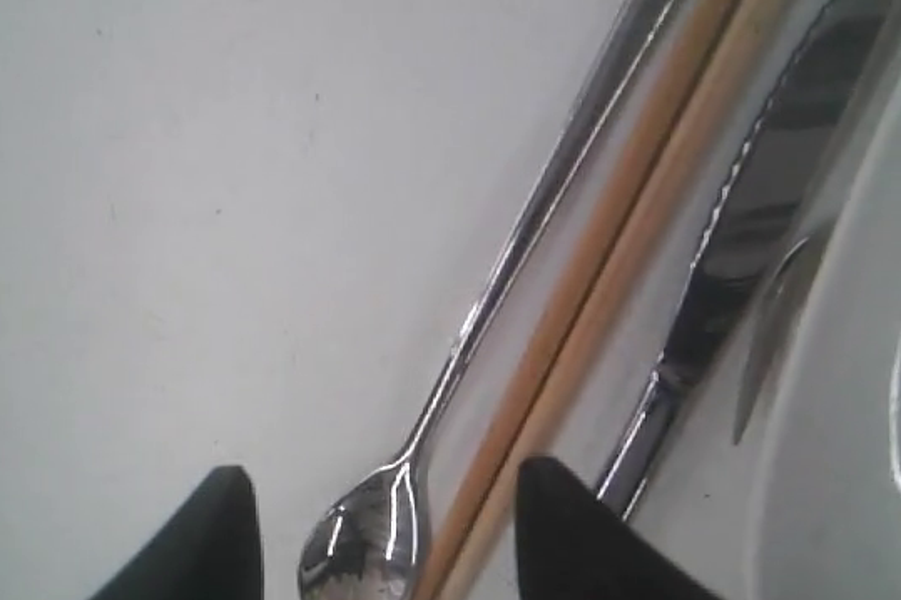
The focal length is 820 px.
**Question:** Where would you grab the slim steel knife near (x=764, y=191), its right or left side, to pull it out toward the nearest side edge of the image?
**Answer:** right

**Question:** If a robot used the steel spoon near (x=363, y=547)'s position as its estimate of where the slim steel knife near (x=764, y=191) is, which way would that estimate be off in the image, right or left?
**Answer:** left

